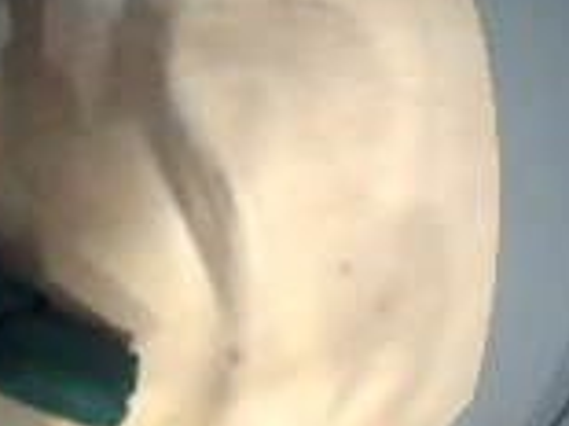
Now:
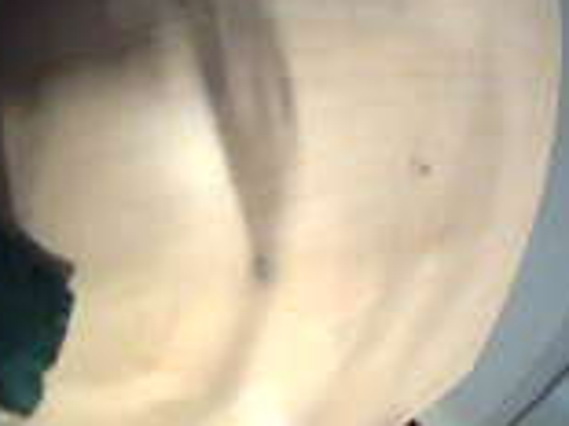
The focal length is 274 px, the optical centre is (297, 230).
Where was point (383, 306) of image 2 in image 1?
[338, 365]
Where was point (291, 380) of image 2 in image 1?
[274, 424]
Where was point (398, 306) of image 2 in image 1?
[352, 363]
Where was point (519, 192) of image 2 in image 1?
[463, 248]
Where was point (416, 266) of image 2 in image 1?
[360, 332]
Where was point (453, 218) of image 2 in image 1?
[386, 292]
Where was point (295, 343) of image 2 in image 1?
[269, 398]
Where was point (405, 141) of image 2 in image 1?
[322, 257]
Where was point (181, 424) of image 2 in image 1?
out of view
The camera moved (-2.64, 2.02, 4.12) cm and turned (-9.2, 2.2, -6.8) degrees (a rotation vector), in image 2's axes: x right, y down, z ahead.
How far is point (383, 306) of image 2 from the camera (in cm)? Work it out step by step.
Match in image 1: (338, 365)
Lens distortion: too large to triangulate
Depth by eye ≈ 10.9 cm
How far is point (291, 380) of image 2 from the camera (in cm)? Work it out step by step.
Match in image 1: (274, 424)
Lens distortion: too large to triangulate
Depth by eye ≈ 10.1 cm
